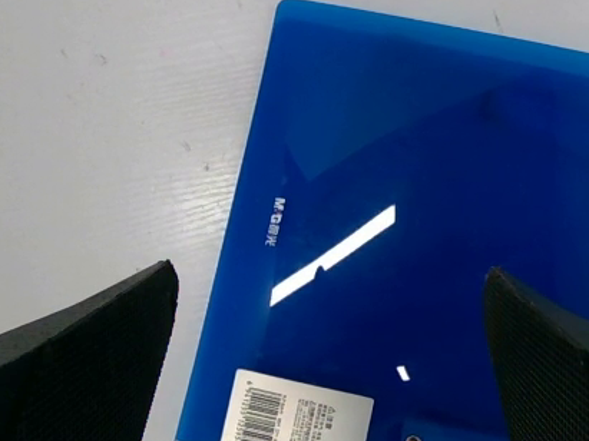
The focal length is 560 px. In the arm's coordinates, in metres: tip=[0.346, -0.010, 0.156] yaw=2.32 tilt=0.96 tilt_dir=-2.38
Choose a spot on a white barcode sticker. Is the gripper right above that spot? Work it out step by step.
White barcode sticker: at (287, 427)
Spot straight below the gripper: (343, 263)
Offset right in the image ~ -0.026 m
Offset up in the image ~ -0.081 m
Image right, in the arm's axes = (cos(yaw), sin(yaw)) = (cos(2.32), sin(2.32)) = (-0.681, 0.732)
Image up, in the arm's axes = (-sin(yaw), cos(yaw)) = (-0.732, -0.681)
Move = offset right * image right + offset up * image up = -0.026 * (-0.681, 0.732) + (-0.081) * (-0.732, -0.681) = (0.077, 0.036) m
Target = tip + move = (0.346, -0.010) + (0.077, 0.036) = (0.423, 0.026) m
Distance to move = sqrt(0.077**2 + 0.036**2) = 0.085 m
Lined up (within 0.02 m)? 0.085 >= 0.02, so no
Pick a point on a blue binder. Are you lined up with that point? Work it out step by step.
Blue binder: at (424, 155)
Spot straight below the gripper: (343, 263)
Offset right in the image ~ 0.041 m
Offset up in the image ~ 0.056 m
Image right, in the arm's axes = (cos(yaw), sin(yaw)) = (cos(2.32), sin(2.32)) = (-0.681, 0.732)
Image up, in the arm's axes = (-sin(yaw), cos(yaw)) = (-0.732, -0.681)
Move = offset right * image right + offset up * image up = 0.041 * (-0.681, 0.732) + 0.056 * (-0.732, -0.681) = (-0.069, -0.008) m
Target = tip + move = (0.346, -0.010) + (-0.069, -0.008) = (0.277, -0.018) m
Distance to move = sqrt((-0.069)**2 + (-0.008)**2) = 0.069 m
Lined up (within 0.02 m)? 0.069 >= 0.02, so no
